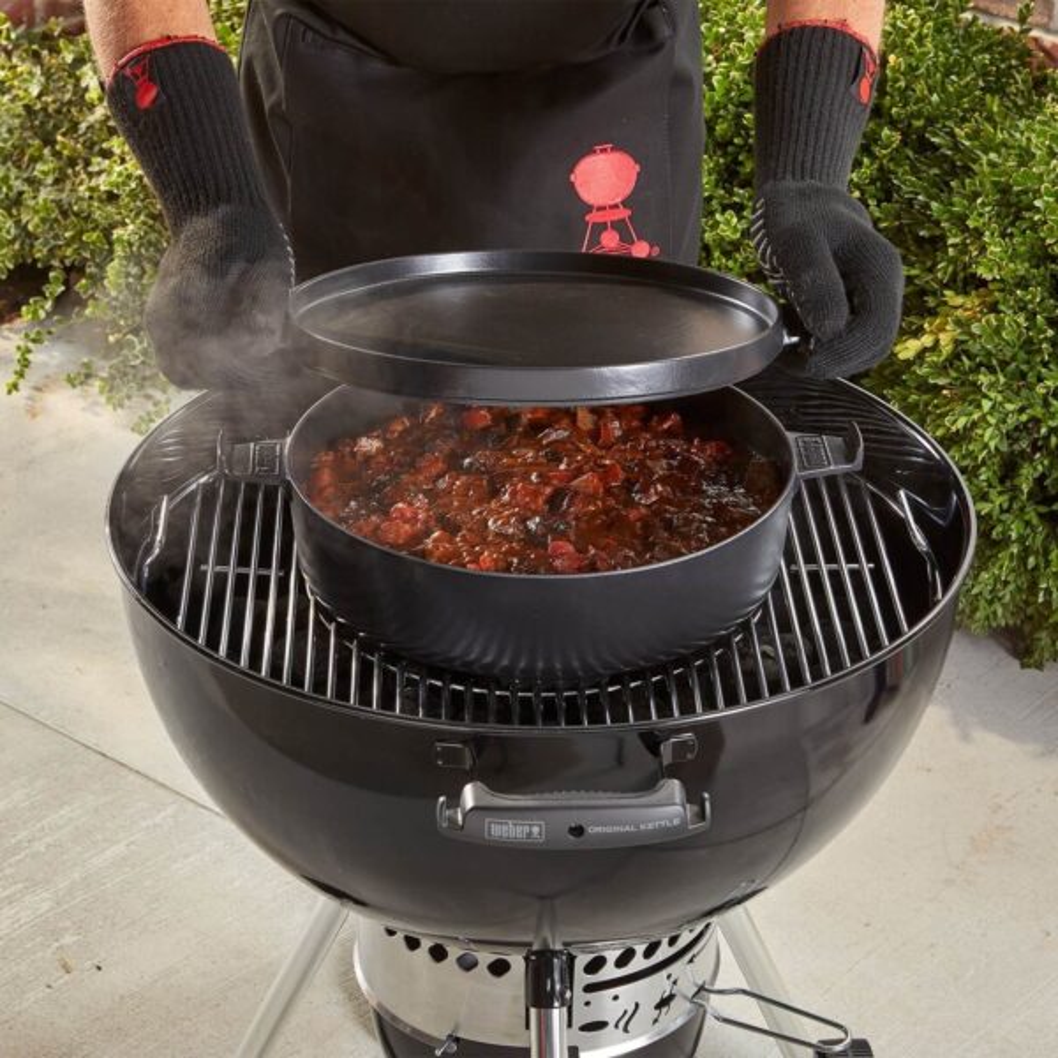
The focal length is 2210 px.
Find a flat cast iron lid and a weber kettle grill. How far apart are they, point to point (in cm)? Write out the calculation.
Flat cast iron lid: pixel (535, 328), depth ≈ 142.8 cm
Weber kettle grill: pixel (538, 776), depth ≈ 129.9 cm
Difference across the image ≈ 27.5 cm
Depth difference = 142.8 − 129.9 = 12.9 cm
Distance = √(difference across the image² + depth difference²) = √(27.5² + 12.9²) = 30.4 cm
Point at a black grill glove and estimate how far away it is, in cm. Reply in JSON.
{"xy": [820, 198], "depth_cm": 161.6}
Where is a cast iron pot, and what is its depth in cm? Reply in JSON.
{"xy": [540, 603], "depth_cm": 130.6}
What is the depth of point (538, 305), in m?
1.479
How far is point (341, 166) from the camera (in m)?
1.869
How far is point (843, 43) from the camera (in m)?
1.699
